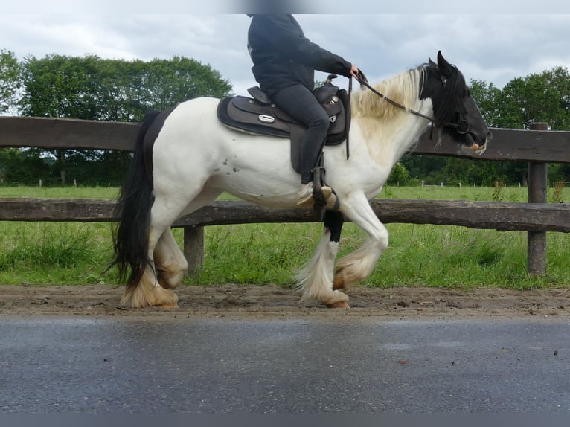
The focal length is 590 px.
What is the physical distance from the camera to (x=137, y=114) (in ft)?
142

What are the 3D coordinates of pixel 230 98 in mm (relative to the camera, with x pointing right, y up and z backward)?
(-509, 1069, -5477)

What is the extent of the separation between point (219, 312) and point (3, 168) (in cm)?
4027

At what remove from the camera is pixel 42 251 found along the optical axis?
7168mm

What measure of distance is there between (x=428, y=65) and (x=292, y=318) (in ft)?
9.47

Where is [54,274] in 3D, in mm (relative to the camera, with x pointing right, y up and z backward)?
(-2619, -698, -6695)

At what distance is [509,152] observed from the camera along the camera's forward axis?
268 inches

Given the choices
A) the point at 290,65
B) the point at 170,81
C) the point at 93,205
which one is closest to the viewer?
the point at 290,65

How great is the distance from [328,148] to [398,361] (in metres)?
2.46

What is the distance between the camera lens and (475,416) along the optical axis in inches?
97.9

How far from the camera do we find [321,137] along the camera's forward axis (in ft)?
16.8

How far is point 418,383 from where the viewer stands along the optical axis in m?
2.92

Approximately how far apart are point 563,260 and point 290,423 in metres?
5.88

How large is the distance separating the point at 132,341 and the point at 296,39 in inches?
118

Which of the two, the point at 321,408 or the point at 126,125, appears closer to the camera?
the point at 321,408

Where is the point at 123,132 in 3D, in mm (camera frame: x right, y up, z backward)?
(-1768, 894, -6461)

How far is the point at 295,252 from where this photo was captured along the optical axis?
7.49 metres

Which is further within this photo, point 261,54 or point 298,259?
point 298,259

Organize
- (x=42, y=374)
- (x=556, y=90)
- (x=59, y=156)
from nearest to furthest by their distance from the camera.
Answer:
1. (x=42, y=374)
2. (x=59, y=156)
3. (x=556, y=90)

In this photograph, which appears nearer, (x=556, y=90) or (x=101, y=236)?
(x=101, y=236)

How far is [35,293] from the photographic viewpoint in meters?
5.75

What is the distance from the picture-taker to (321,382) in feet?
9.56

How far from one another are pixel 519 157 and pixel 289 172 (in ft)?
10.2
